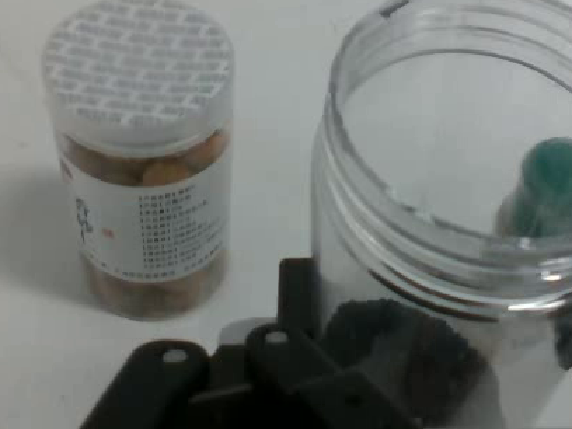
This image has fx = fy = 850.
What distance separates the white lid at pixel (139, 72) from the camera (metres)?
0.284
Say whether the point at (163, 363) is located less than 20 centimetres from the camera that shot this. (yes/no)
yes
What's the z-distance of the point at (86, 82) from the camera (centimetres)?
27.8
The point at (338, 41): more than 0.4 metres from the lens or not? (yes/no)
yes
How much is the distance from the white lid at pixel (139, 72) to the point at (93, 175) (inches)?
1.5
